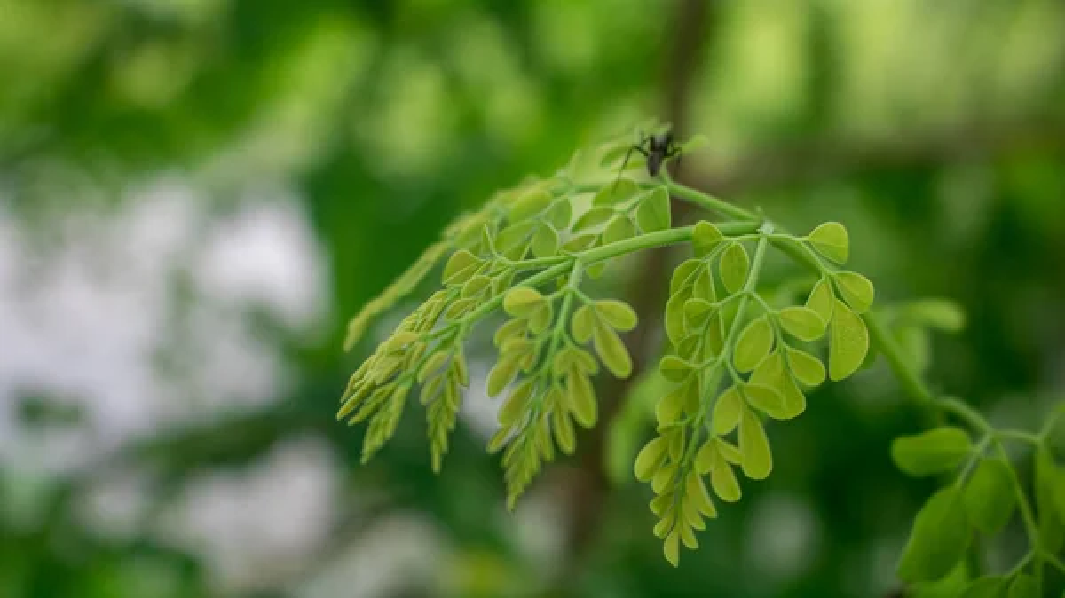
Question: Please report the distance between the lens and the black insect @ x=654, y=151.
Answer: ~10.4 inches

Question: Please report the distance between the lens and the small oval leaflet @ x=936, y=538.
Answer: ~9.8 inches

Question: Please report the distance between the lens and the moringa leaf @ x=930, y=451.
Answer: ~10.2 inches

Question: Please report the distance between the lens and the surface at x=526, y=240.
Answer: ~9.8 inches

Question: Please report the distance between the lens and the surface at x=703, y=453.
Answer: ~8.8 inches

Question: Please report the distance between the lens and the surface at x=623, y=201.
Answer: ~10.1 inches

Question: What's the z-distance of the surface at x=513, y=274 from the camera?
Answer: ~9.1 inches

